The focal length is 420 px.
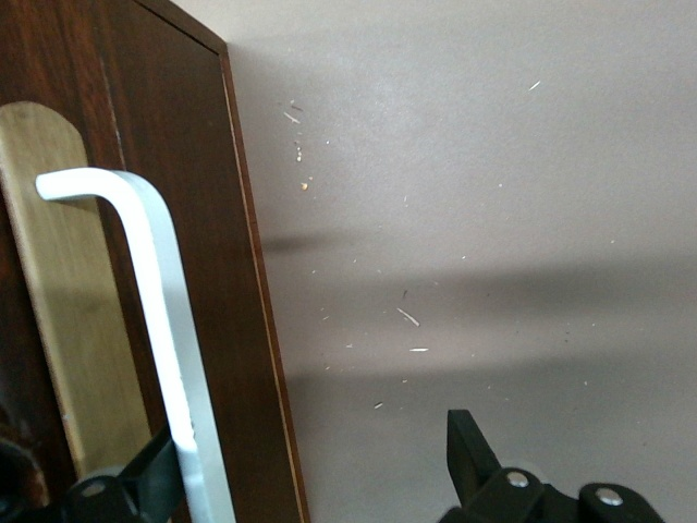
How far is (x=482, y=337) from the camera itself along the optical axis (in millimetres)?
258

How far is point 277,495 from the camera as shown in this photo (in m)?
0.259

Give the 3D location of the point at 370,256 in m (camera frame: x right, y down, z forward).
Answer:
(0.012, -0.006, 0.263)

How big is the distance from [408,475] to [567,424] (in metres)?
0.107

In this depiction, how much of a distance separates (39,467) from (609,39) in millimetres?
301

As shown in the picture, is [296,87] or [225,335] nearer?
[225,335]

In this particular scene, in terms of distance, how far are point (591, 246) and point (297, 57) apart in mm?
204

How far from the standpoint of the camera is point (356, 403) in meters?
0.281

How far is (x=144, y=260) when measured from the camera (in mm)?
122

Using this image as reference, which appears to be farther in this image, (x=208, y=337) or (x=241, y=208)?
(x=241, y=208)

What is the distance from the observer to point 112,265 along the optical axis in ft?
0.484

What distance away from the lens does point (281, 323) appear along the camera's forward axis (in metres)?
0.281

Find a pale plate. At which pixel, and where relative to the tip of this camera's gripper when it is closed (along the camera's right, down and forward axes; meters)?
(56, 272), offset (-0.078, -0.060, -0.039)

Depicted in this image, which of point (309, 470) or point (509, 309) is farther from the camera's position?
point (309, 470)

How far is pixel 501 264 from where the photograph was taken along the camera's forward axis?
0.249 metres

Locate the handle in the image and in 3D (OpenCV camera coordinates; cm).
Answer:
(164, 327), at (-5.5, 1.8, 12.4)

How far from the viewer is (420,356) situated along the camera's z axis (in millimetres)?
267

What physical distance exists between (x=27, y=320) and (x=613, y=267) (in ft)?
0.879

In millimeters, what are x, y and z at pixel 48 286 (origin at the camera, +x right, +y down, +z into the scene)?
(-89, 6, 123)
